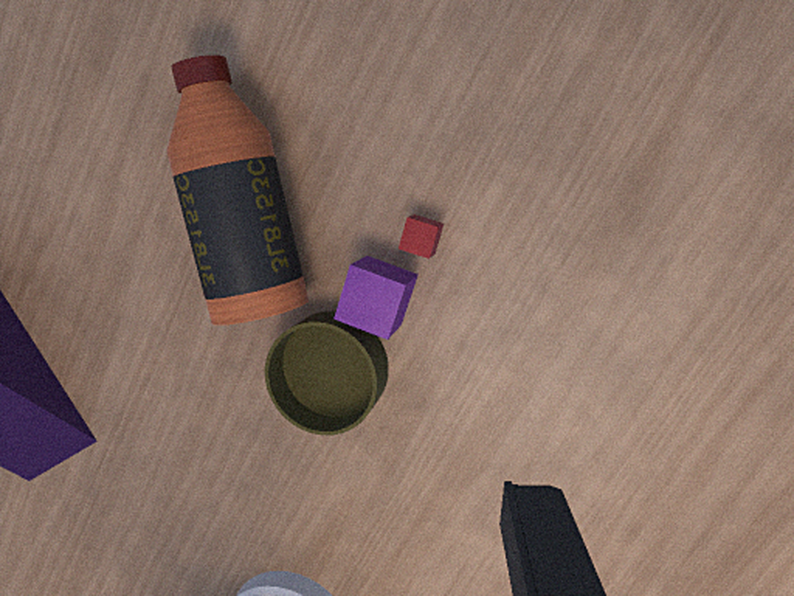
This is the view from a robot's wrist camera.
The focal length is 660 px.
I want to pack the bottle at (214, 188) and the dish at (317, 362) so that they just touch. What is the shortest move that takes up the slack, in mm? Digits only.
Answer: 11
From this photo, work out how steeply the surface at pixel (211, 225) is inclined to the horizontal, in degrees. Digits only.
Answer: 2
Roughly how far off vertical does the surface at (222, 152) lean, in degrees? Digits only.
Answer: 61
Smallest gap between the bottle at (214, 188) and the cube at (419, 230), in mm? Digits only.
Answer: 58
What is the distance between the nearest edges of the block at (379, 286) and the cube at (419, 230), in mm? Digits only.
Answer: 14
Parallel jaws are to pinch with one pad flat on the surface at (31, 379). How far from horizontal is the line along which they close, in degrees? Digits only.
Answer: 0
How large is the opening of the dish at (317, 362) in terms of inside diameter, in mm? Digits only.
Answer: 65
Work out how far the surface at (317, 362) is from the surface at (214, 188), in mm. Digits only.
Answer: 124
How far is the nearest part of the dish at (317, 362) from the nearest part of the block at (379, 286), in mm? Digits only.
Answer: 6
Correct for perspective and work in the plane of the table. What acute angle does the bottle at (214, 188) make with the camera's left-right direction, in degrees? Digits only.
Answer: 78
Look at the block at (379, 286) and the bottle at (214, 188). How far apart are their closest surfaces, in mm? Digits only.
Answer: 20
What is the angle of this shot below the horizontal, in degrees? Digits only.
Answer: 71
